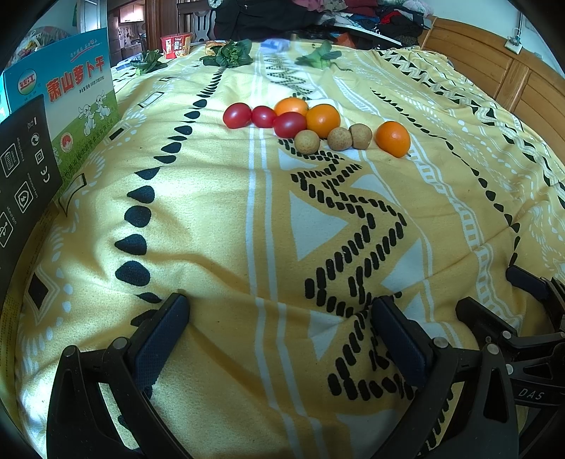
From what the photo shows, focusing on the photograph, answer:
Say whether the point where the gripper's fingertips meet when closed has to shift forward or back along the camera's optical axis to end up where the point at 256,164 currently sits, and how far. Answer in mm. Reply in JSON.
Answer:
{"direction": "forward", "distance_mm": 24}

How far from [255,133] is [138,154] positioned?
4.35 inches

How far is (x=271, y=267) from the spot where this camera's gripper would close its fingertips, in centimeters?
3.7

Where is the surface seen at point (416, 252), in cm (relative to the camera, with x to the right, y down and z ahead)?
(8.0, 1.0, 11.3)

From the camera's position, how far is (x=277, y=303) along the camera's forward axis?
9.1 cm

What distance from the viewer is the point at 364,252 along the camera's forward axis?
0.365 feet

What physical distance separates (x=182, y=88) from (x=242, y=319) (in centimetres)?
31.1

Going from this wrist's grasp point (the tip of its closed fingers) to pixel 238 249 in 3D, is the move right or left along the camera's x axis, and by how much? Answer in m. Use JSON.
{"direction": "left", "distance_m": 0.021}

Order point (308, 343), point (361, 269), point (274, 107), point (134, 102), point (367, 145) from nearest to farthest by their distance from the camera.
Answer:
point (308, 343) < point (361, 269) < point (367, 145) < point (274, 107) < point (134, 102)

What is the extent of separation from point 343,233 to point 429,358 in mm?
78

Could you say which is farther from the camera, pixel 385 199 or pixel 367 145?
pixel 367 145

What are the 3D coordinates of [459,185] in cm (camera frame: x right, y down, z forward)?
(18.3, -5.2, 16.5)

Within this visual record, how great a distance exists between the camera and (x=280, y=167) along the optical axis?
158mm

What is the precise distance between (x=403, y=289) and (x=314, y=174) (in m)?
0.10

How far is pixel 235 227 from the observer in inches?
4.32

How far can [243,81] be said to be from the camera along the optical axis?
25.5 cm

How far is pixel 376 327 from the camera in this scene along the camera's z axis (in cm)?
9.1

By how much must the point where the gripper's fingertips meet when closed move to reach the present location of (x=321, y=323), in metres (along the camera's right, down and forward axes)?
(0.017, 0.004, -0.040)

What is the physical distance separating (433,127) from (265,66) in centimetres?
38.5

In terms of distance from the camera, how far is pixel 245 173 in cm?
13.4

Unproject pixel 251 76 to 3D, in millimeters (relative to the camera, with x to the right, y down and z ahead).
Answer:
(-46, -240, 261)

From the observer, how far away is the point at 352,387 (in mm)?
72

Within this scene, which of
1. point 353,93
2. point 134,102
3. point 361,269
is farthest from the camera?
point 353,93

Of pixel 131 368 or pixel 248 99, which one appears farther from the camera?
pixel 248 99

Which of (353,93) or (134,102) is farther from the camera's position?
(353,93)

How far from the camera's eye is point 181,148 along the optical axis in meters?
0.15

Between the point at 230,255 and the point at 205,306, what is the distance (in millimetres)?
27
